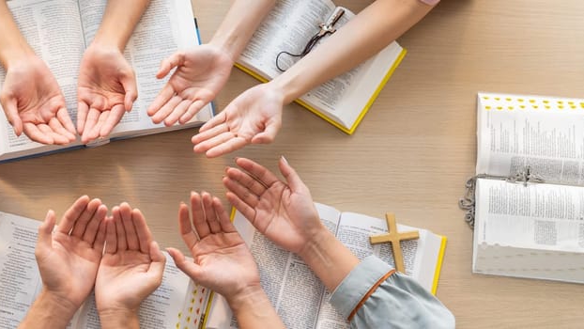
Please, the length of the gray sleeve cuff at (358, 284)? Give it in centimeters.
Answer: 10
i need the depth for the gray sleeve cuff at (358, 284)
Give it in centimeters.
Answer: 125
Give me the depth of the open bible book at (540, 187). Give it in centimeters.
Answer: 132
